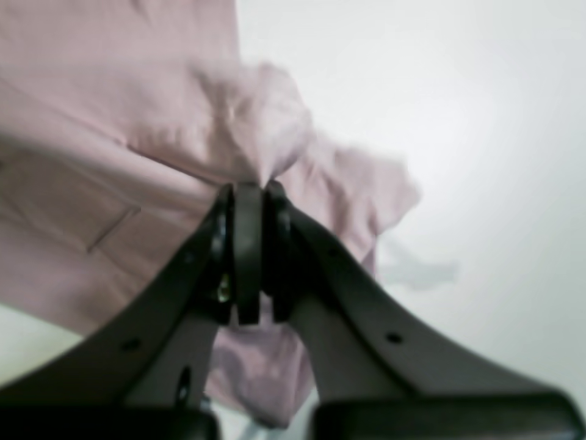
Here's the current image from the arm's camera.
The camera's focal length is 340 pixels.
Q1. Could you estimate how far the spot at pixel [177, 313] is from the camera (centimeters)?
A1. 6.3

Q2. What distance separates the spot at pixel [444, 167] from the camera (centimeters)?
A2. 24.6

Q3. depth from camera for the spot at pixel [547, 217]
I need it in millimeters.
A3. 262

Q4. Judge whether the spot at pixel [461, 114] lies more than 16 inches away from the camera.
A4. no

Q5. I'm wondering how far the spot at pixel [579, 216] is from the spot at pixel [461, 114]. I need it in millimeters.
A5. 118

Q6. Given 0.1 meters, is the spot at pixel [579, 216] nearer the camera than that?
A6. no

